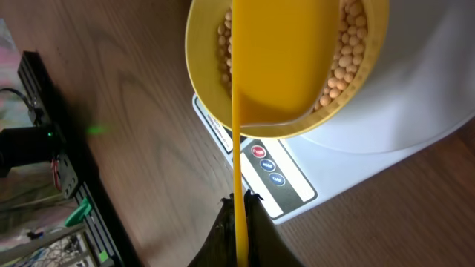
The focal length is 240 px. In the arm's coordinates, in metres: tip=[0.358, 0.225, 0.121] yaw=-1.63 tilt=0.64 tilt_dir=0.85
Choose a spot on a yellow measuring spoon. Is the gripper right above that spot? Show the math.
Yellow measuring spoon: at (284, 29)
Where the gripper would land: (306, 171)
Gap right in the image ≈ 0.015 m, ignoring height (the point only appears left of the landing spot because of the viewpoint)
Gap up in the image ≈ 0.076 m
Image right, in the arm's axes = (cos(yaw), sin(yaw)) = (cos(-1.63), sin(-1.63)) = (-0.059, -0.998)
Image up, in the arm's axes = (-sin(yaw), cos(yaw)) = (0.998, -0.059)
Move = gap right * image right + gap up * image up = 0.015 * (-0.059, -0.998) + 0.076 * (0.998, -0.059) = (0.075, -0.019) m
New position = tip + move = (0.358, 0.225) + (0.075, -0.019) = (0.433, 0.206) m
Length of the move = sqrt(0.075^2 + (-0.019)^2) = 0.077 m
Lined up (within 0.02 m)? 0.077 >= 0.02, so no
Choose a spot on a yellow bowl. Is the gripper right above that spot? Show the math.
Yellow bowl: at (202, 41)
Where the gripper would land: (306, 171)
Gap right in the image ≈ -0.051 m
Gap up in the image ≈ 0.090 m
Image right, in the arm's axes = (cos(yaw), sin(yaw)) = (cos(-1.63), sin(-1.63)) = (-0.059, -0.998)
Image up, in the arm's axes = (-sin(yaw), cos(yaw)) = (0.998, -0.059)
Move = gap right * image right + gap up * image up = -0.051 * (-0.059, -0.998) + 0.090 * (0.998, -0.059) = (0.093, 0.046) m
New position = tip + move = (0.358, 0.225) + (0.093, 0.046) = (0.451, 0.271) m
Length of the move = sqrt(0.093^2 + 0.046^2) = 0.104 m
Lined up (within 0.02 m)? 0.104 >= 0.02, so no
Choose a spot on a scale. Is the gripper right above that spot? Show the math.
Scale: at (411, 106)
Where the gripper would land: (306, 171)
Gap right in the image ≈ 0.064 m
Gap up in the image ≈ 0.048 m
Image right, in the arm's axes = (cos(yaw), sin(yaw)) = (cos(-1.63), sin(-1.63)) = (-0.059, -0.998)
Image up, in the arm's axes = (-sin(yaw), cos(yaw)) = (0.998, -0.059)
Move = gap right * image right + gap up * image up = 0.064 * (-0.059, -0.998) + 0.048 * (0.998, -0.059) = (0.044, -0.067) m
New position = tip + move = (0.358, 0.225) + (0.044, -0.067) = (0.402, 0.158) m
Length of the move = sqrt(0.044^2 + (-0.067)^2) = 0.080 m
Lined up (within 0.02 m)? 0.080 >= 0.02, so no
